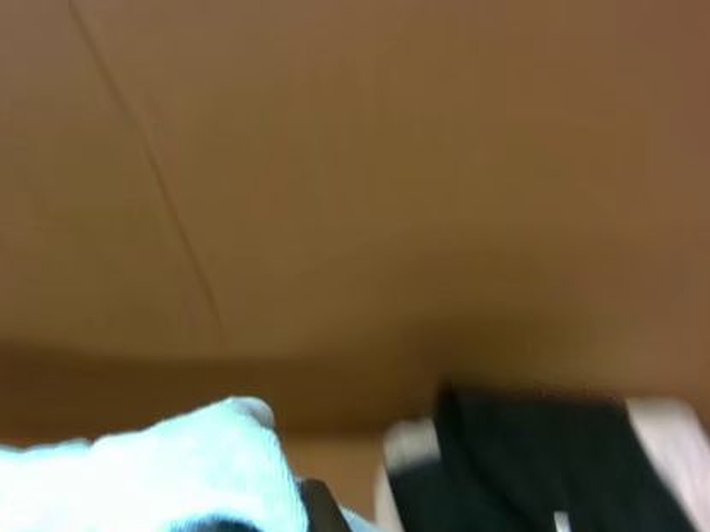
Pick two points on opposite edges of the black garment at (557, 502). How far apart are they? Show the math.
Actual size ≈ 20.9 cm
Edges: (396, 502), (676, 502)
Size in pixels = 676 - 396 = 280 px
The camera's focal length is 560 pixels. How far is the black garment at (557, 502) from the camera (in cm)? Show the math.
Depth = focal length * actual size / size in pixels = 560 * 20.9 / 280 = 41.8 cm
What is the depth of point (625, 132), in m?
0.300
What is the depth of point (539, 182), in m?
0.330
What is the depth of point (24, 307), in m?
0.482
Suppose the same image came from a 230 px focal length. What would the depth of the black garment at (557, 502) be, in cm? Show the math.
Depth = focal length * actual size / size in pixels = 230 * 20.9 / 280 = 17.2 cm
